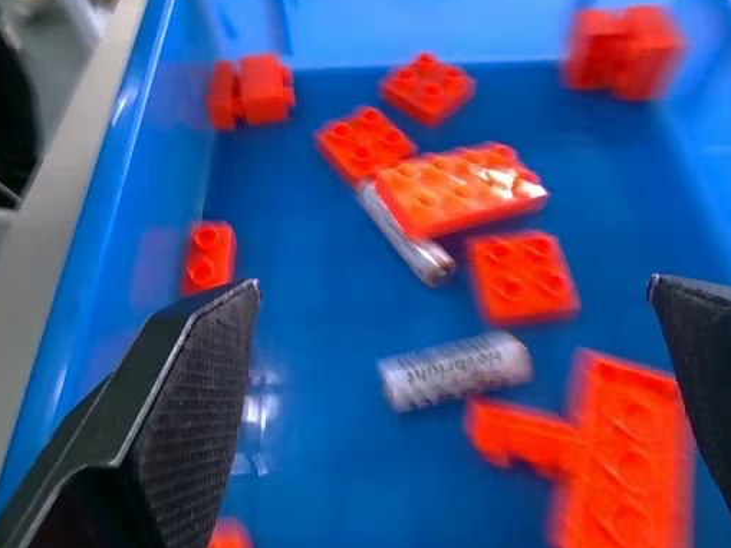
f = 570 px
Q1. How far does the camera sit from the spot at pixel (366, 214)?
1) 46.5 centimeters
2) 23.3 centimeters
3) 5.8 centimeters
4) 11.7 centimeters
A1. 2

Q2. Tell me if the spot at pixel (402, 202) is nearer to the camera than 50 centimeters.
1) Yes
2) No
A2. 1

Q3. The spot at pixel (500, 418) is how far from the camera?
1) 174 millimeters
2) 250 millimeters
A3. 1

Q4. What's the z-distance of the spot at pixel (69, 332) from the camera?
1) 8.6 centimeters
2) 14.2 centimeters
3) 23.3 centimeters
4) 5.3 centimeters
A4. 2

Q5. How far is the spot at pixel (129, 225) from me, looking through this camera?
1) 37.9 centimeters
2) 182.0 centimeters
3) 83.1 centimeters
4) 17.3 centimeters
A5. 4

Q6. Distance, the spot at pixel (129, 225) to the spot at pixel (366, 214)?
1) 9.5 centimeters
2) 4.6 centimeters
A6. 1

